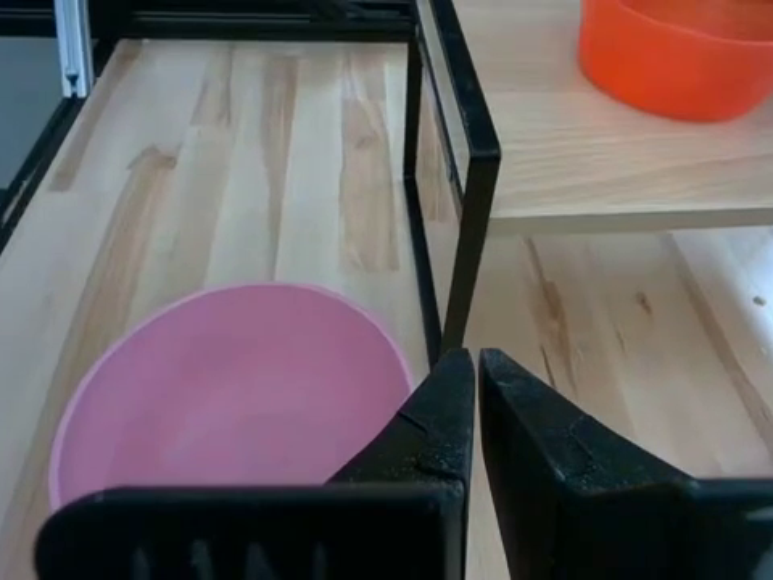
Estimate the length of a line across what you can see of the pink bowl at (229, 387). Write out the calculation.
Physical size ≈ 14.9 cm
Edges: (68, 405), (408, 371)
Size in pixels = sqrt((408 - 68)^2 + (405 - 371)^2) = 342 px
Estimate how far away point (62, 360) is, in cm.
31.7
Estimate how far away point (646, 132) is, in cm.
25.1
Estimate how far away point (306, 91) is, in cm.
51.7
